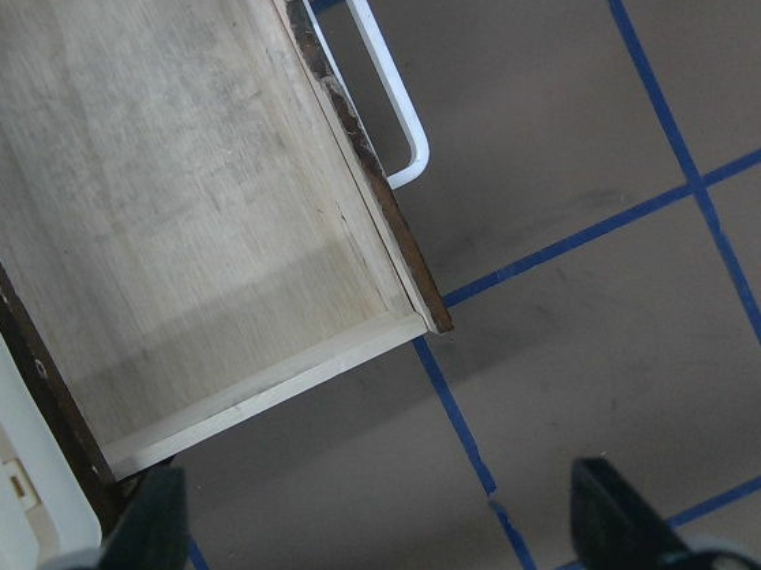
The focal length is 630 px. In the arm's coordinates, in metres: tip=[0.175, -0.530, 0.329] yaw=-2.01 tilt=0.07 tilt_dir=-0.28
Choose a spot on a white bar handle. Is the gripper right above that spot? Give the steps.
White bar handle: at (420, 152)
Spot straight below the gripper: (357, 345)
Gap right in the picture ~ 0.036 m
Gap up in the picture ~ 0.102 m
Picture right, in the arm's axes = (cos(yaw), sin(yaw)) = (cos(-2.01), sin(-2.01)) = (-0.425, -0.905)
Picture up, in the arm's axes = (-sin(yaw), cos(yaw)) = (0.905, -0.425)
Move = gap right * picture right + gap up * picture up = 0.036 * (-0.425, -0.905) + 0.102 * (0.905, -0.425) = (0.077, -0.076) m
Target = tip + move = (0.175, -0.530) + (0.077, -0.076) = (0.252, -0.606) m
Length of the move = sqrt(0.077**2 + (-0.076)**2) = 0.108 m
Lined up (within 0.02 m)? 0.108 >= 0.02, so no
